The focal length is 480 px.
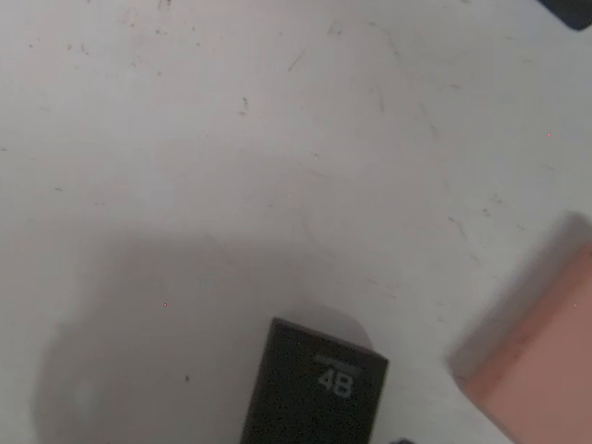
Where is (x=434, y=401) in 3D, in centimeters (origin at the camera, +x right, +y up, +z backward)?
(2.9, -3.8, -12.4)

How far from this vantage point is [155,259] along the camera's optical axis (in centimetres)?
11.5

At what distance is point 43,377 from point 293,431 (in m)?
0.06

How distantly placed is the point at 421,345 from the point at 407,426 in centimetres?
1.7

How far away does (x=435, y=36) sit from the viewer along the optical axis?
0.425 ft

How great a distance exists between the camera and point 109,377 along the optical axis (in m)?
0.11

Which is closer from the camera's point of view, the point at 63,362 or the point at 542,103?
the point at 63,362

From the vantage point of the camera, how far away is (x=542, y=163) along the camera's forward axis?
0.431 feet

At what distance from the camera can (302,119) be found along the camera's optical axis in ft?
0.40

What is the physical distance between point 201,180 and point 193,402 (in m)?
0.05

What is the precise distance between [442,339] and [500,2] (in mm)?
78

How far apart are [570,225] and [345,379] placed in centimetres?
6.3

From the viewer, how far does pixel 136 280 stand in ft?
0.37

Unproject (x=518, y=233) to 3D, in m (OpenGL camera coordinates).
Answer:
(0.049, -0.002, -0.130)

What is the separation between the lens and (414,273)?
0.12 meters

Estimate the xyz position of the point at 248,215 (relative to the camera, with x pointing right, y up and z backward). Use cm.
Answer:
(-1.3, 0.2, -12.0)

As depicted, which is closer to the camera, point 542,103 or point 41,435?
point 41,435

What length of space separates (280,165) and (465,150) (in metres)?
0.04

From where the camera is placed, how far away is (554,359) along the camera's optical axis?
0.389ft

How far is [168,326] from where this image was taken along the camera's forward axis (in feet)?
0.38

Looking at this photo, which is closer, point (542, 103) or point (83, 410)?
point (83, 410)
